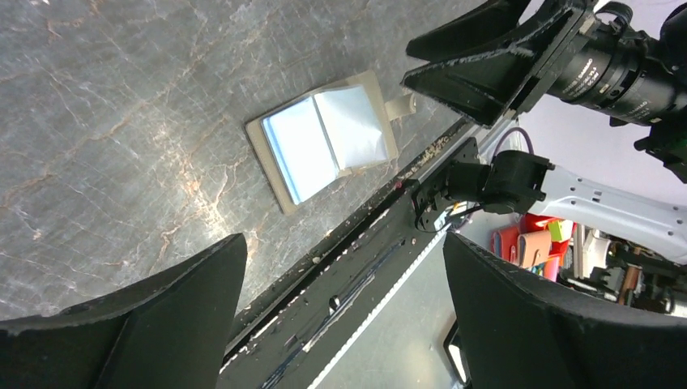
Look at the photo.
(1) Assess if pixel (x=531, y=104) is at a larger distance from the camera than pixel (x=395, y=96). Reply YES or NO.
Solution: NO
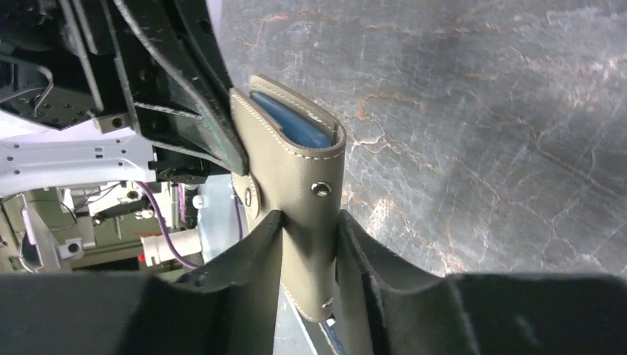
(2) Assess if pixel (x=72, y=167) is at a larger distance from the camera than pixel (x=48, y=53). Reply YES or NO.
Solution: YES
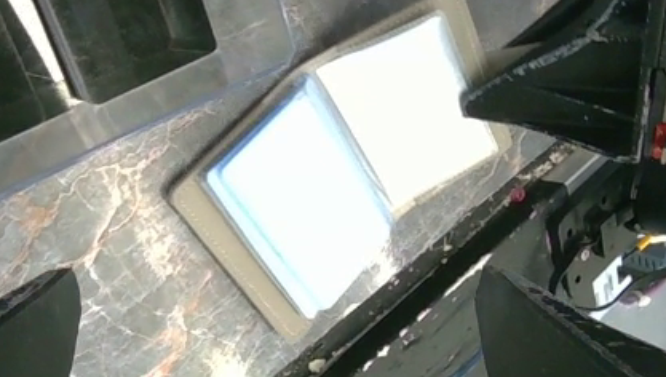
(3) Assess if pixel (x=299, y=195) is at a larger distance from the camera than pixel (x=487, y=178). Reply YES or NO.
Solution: NO
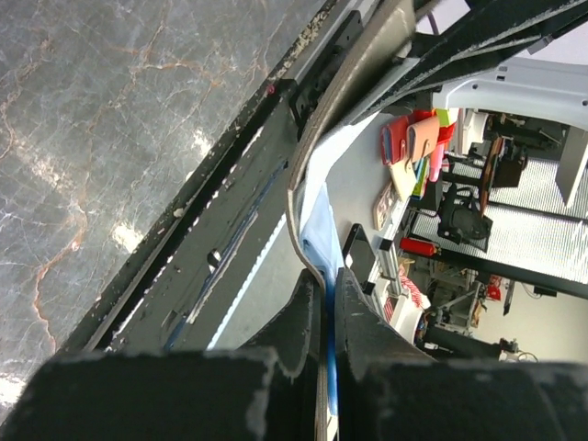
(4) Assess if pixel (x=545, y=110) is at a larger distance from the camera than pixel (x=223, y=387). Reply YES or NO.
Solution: YES
